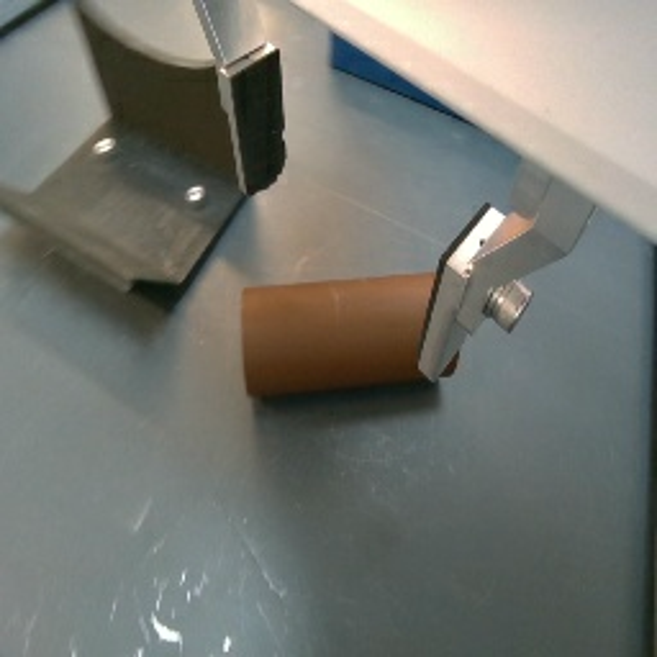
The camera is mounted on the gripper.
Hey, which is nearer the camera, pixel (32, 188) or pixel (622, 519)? pixel (622, 519)
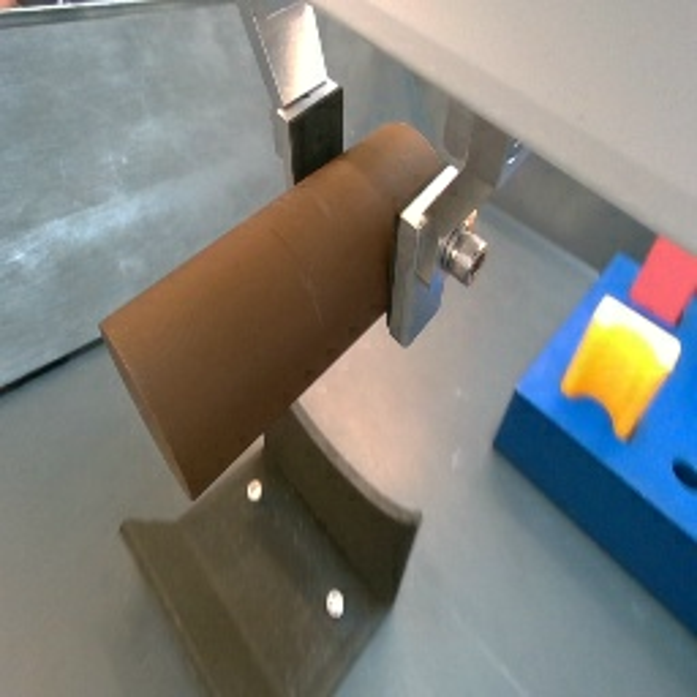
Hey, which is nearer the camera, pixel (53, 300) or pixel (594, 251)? pixel (53, 300)
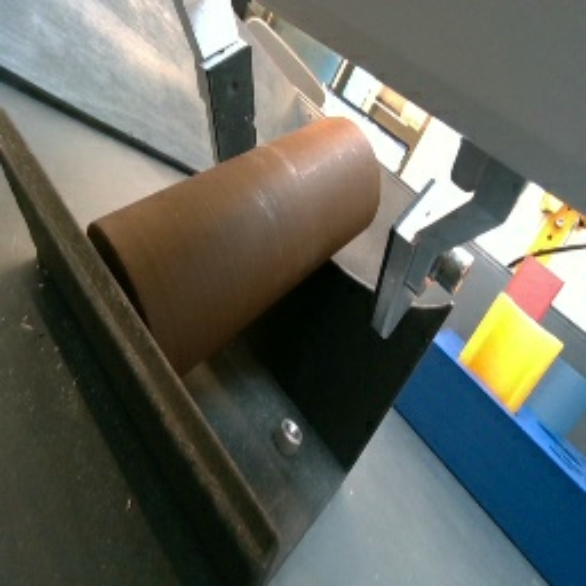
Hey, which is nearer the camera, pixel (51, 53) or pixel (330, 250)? pixel (330, 250)
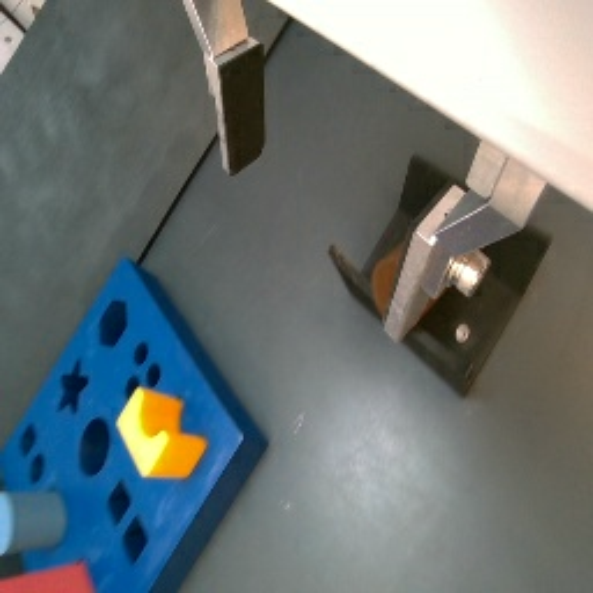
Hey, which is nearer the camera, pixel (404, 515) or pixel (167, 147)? pixel (404, 515)
